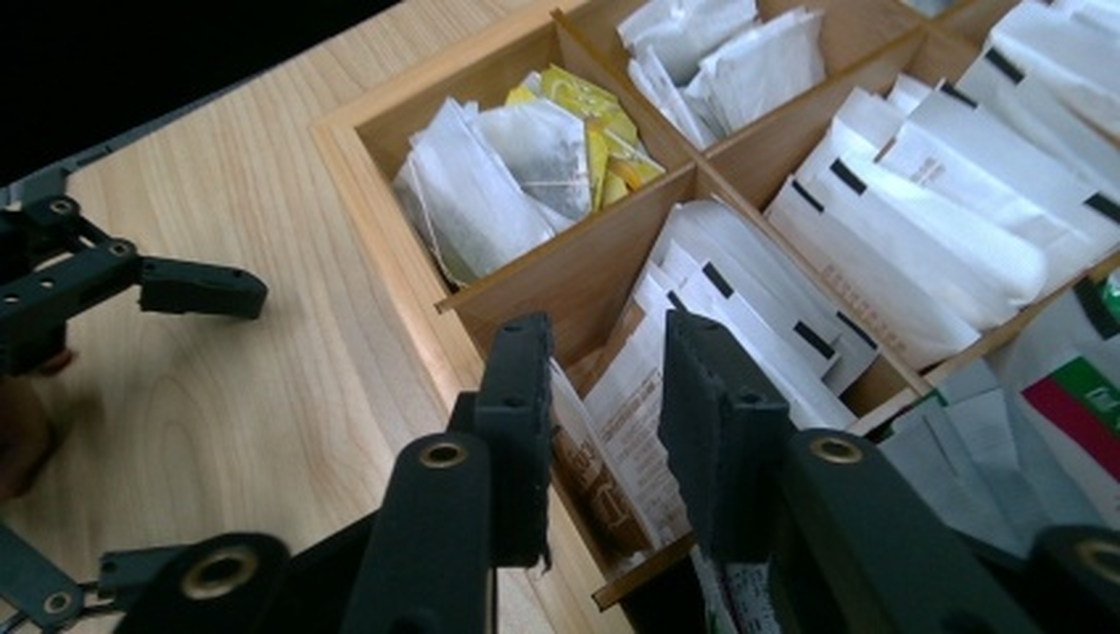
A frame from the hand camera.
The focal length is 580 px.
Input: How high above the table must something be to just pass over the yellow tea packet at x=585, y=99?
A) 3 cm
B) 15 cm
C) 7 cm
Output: C
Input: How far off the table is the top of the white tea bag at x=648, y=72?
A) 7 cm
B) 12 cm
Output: A
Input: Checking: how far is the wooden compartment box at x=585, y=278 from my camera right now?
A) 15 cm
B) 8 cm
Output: A
